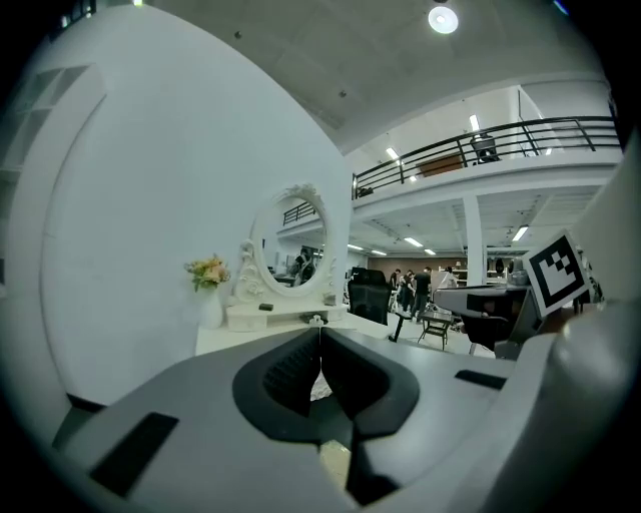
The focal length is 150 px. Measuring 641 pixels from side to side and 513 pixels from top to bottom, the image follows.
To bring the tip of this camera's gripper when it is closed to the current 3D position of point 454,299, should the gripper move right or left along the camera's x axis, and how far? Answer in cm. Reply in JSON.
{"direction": "right", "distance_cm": 15.8}

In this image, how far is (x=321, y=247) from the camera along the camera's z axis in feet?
3.65

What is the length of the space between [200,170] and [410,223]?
4494 mm

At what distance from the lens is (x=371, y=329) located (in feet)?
2.74

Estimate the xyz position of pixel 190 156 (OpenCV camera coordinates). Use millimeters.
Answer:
(-651, -501, 552)

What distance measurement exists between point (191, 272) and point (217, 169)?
0.53 meters

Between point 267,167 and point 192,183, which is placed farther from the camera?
point 267,167

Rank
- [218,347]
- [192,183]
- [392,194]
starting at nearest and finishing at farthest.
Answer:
[218,347]
[192,183]
[392,194]

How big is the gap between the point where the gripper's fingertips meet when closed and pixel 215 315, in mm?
719

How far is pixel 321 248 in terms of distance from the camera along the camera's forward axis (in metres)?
1.11

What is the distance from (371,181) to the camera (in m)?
3.67

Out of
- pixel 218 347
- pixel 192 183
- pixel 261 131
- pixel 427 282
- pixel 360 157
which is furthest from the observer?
pixel 360 157

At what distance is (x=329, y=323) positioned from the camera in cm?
88.5

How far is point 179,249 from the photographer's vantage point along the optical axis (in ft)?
1.80

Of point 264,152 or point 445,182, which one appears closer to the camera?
point 264,152

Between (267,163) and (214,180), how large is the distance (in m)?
0.33

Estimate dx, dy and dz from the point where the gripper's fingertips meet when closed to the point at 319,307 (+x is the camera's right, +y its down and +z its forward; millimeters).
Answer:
(-1, 273, 811)

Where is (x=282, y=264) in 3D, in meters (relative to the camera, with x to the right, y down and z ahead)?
(-0.220, 0.054, 0.913)

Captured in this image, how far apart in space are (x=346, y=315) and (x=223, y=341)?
795mm

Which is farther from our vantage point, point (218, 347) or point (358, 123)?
point (358, 123)

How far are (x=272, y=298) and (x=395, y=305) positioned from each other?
229.34 inches

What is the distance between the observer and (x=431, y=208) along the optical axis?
252.6 centimetres

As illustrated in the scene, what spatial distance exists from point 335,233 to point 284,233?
0.40 meters

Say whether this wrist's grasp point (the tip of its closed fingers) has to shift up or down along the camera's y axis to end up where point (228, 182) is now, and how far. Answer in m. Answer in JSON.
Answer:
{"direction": "up", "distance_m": 0.434}

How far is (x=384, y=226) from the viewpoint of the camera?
14.170 ft

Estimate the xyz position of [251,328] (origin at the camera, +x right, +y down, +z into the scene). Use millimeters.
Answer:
(-313, 341, 636)

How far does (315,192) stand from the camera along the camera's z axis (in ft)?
3.25
